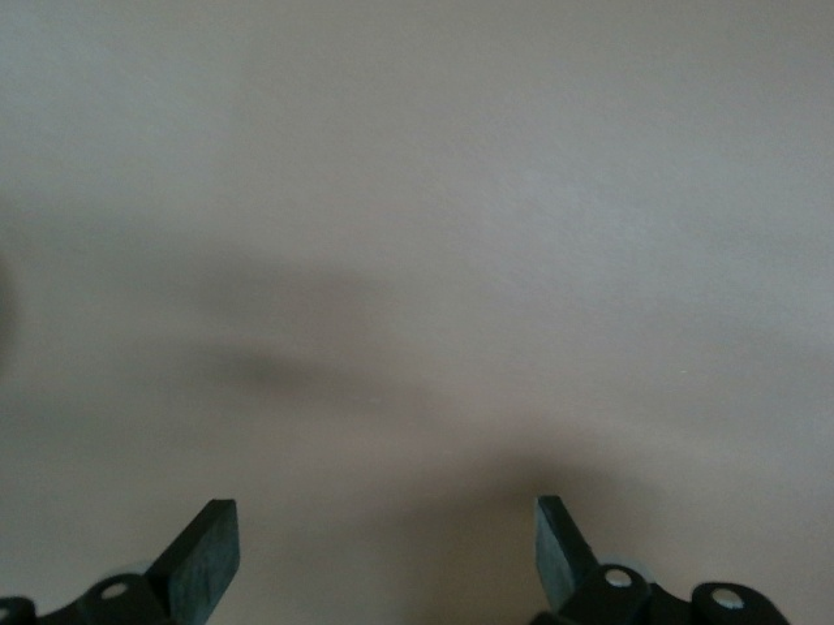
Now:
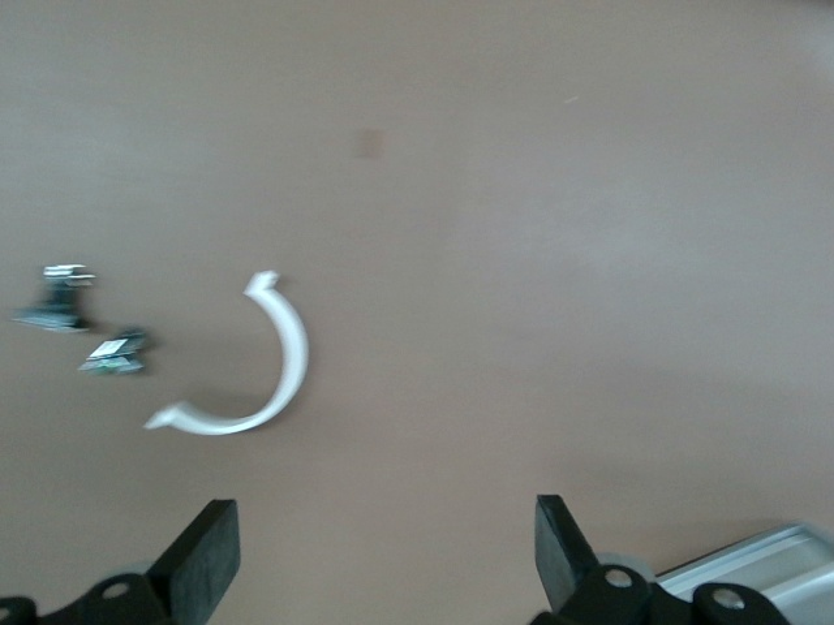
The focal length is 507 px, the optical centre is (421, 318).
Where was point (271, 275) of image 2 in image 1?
out of view
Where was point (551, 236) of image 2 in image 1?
[406, 160]
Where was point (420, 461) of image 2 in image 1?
[173, 489]
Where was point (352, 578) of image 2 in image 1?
out of view
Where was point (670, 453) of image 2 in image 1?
hidden
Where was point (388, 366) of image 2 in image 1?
[128, 340]
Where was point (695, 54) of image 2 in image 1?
out of view
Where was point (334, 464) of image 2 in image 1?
[38, 478]
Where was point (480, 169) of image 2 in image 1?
[294, 32]
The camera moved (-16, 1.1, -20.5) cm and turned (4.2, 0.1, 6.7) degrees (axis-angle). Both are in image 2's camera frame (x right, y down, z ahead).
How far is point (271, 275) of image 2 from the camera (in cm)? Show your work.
Same point in image 1: out of view, so can't triangulate
Depth by eye: about 52.3 cm
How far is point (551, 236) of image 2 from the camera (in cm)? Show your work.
Same point in image 1: (406, 160)
Lens distortion: small
Corrected for the turn = (406, 160) rotated by (-4.2, -0.1, -6.7) degrees = (390, 203)
Shift in x = 390 - 551 = -161 px
Pixels from centre = 390 - 421 = -31 px
Depth = (focal length * move right - pixels from centre * move ahead) / shift = (507 * (-16) - (-31) * (-20.5)) / (-161) = (-8112 - 635.5) / (-161) = -8747.5 / (-161) = 54.3 cm
